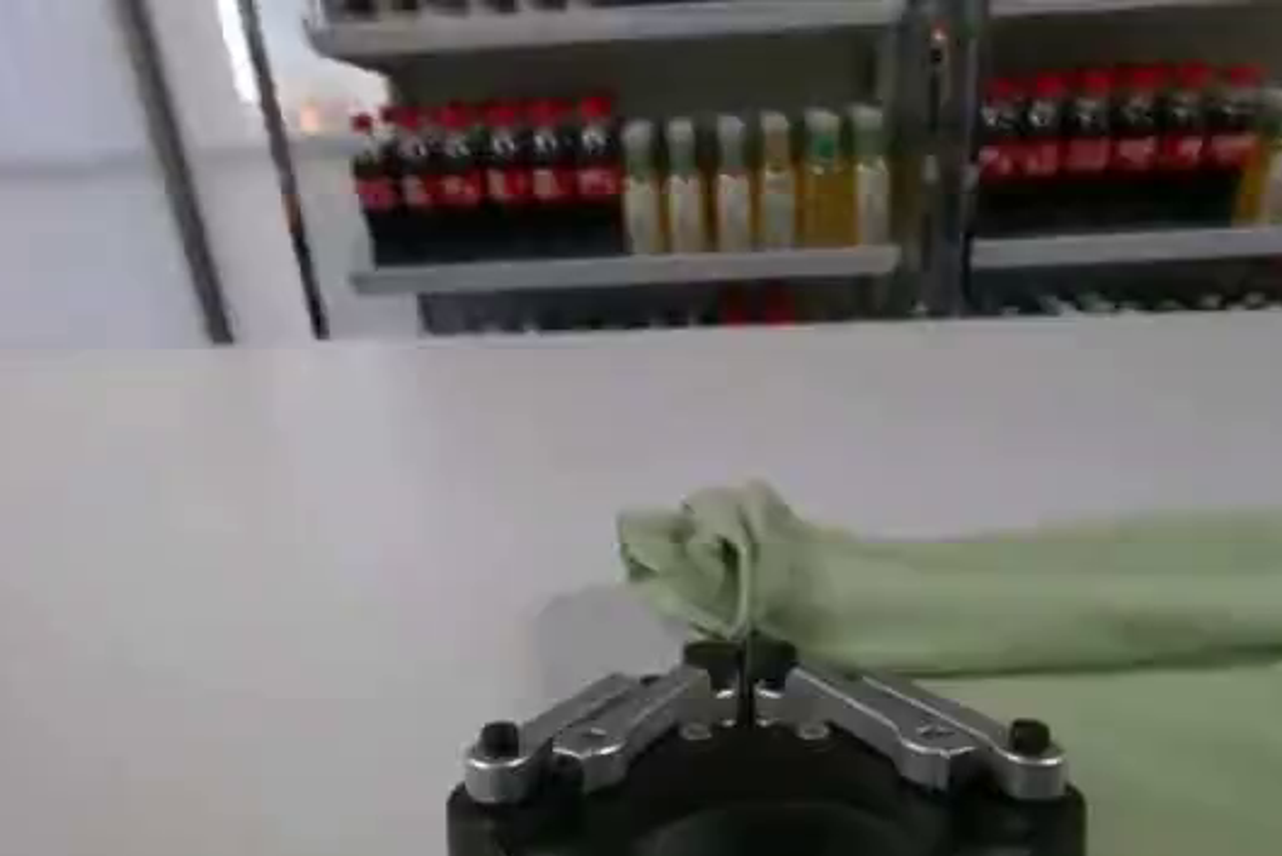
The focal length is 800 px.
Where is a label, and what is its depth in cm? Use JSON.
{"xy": [733, 192], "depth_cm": 125.9}
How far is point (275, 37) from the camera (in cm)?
163.7
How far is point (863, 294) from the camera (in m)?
1.45
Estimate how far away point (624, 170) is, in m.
1.26
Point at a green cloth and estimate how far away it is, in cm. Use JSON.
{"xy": [1229, 648], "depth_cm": 25.4}
